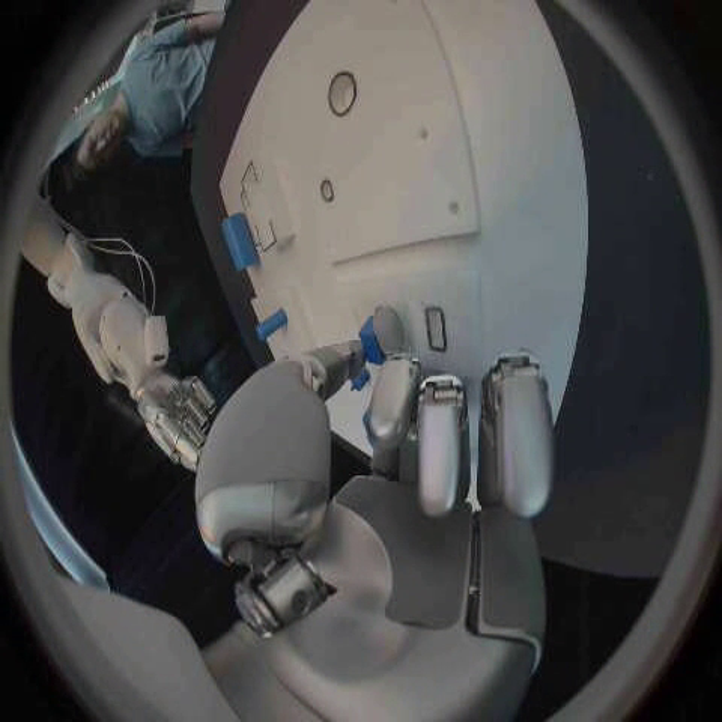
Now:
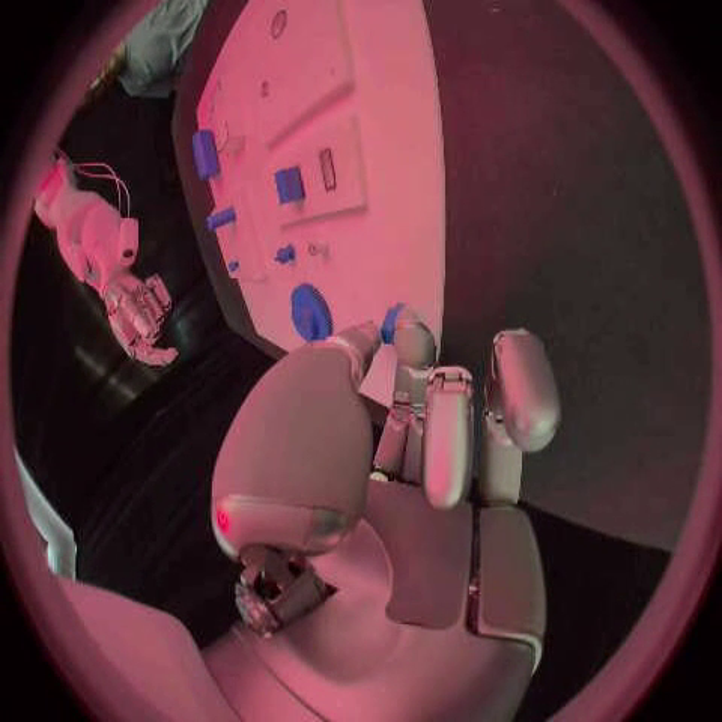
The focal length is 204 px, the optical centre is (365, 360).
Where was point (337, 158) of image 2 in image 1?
[450, 320]
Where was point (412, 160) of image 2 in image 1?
[541, 343]
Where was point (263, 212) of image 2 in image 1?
[327, 327]
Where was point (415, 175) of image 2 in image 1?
[540, 359]
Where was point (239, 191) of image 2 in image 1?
[289, 292]
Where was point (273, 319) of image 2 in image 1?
[331, 415]
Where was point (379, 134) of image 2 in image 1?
[507, 305]
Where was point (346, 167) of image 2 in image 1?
[462, 334]
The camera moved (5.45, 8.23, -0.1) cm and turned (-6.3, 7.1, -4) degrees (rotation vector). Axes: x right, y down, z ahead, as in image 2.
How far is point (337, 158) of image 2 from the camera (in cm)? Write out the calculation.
In image 1: (450, 320)
Lens distortion: small
Without the rotation = (450, 320) rotated by (6.3, -7.1, 4) degrees = (427, 304)
Disparity in y = 304 - 158 = 146 px
Pixels from centre = 304 - 360 = -56 px
Depth = (focal length * move down - pixels from centre * move ahead) / disparity = (204 * 8.23 - (-56) * (-0.1)) / 146 = (1678.92 - 5.6) / 146 = 1673.32 / 146 = 11.5 cm
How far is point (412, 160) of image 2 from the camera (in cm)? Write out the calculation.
In image 1: (541, 343)
Lens distortion: too large to triangulate
Estimated depth ≈ 9.4 cm
